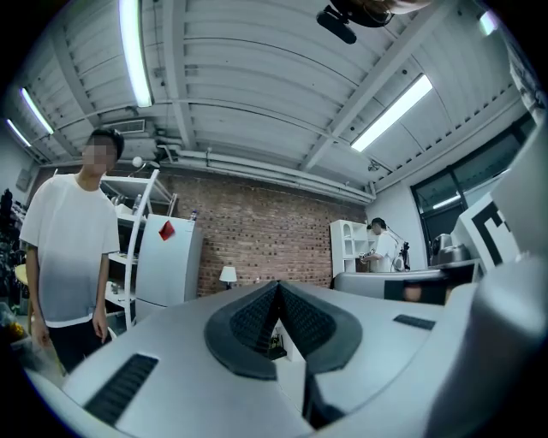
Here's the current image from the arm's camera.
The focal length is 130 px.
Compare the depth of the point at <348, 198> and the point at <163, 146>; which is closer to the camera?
point at <163, 146>

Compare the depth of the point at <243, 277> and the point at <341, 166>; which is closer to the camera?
point at <243, 277>

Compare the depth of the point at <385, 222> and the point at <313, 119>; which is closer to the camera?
point at <313, 119>

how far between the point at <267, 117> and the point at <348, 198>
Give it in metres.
2.31

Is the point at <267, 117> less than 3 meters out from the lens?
Yes.

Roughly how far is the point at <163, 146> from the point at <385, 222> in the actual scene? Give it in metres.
4.25

